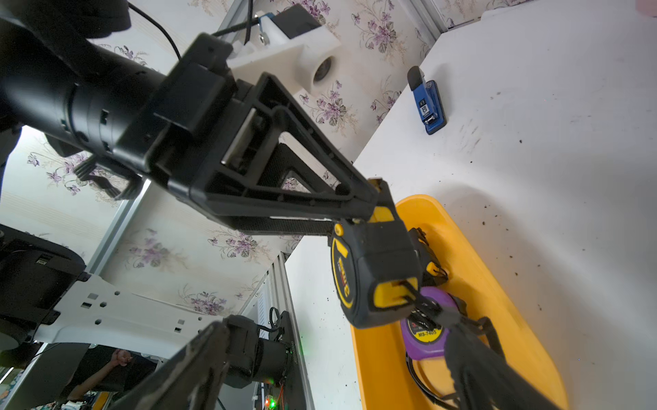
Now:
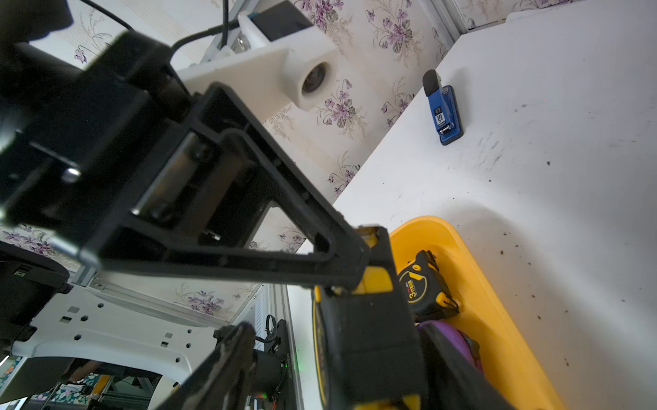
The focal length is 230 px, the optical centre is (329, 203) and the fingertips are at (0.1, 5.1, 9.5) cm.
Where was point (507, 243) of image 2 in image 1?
[487, 214]
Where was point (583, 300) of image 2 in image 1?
[551, 254]
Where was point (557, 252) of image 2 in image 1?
[529, 217]
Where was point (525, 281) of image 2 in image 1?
[503, 245]
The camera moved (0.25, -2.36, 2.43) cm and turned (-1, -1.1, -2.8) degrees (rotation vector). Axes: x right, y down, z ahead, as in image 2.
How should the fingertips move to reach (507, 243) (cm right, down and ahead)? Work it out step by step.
Match in image 1: (487, 214)
Lens distortion: small, but non-square pixels can throw off triangulation
Depth ≈ 25.5 cm
Right of the camera ≈ 19.7 cm
Down from the camera ≈ 4.1 cm
From the fingertips = (right, down, depth) - fingertips = (19.7, 4.1, 25.5) - (0.1, 5.1, 9.5) = (19.6, -1.0, 16.0) cm
Would the fingertips close on that exact spot? no
